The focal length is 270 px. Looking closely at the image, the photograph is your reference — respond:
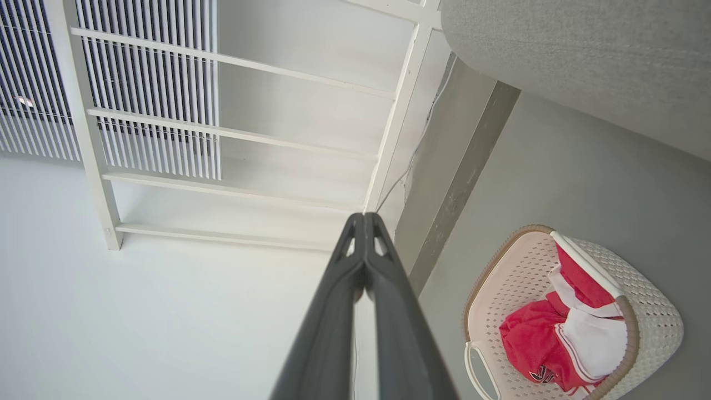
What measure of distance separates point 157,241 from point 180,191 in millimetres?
189

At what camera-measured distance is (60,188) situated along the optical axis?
2.901ft

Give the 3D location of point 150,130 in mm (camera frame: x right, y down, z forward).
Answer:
(-587, -193, 767)

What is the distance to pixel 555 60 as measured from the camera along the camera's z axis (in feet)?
0.684

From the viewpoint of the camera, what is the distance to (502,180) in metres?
0.663

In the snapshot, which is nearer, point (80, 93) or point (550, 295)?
point (550, 295)

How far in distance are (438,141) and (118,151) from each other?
0.978m

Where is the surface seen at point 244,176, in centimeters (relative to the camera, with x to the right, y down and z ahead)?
(-42.5, -7.9, 103.8)

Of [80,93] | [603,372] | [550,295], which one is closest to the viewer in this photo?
[603,372]

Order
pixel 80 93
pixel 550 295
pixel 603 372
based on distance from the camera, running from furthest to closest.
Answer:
pixel 80 93, pixel 550 295, pixel 603 372

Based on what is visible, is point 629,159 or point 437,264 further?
point 437,264

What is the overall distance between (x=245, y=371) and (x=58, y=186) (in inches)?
35.40

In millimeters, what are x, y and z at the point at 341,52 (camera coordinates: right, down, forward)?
(-46, -478, 894)

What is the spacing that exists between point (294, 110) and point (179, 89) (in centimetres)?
36.7

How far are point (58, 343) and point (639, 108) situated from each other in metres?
1.375

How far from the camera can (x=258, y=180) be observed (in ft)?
3.456

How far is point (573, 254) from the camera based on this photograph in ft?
1.044

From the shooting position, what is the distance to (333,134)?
3.410 feet

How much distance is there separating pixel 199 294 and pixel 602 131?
3.774 ft

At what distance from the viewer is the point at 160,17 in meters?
0.630

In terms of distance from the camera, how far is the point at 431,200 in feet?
2.821

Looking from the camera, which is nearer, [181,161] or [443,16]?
[443,16]

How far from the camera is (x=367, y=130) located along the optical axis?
1042 mm
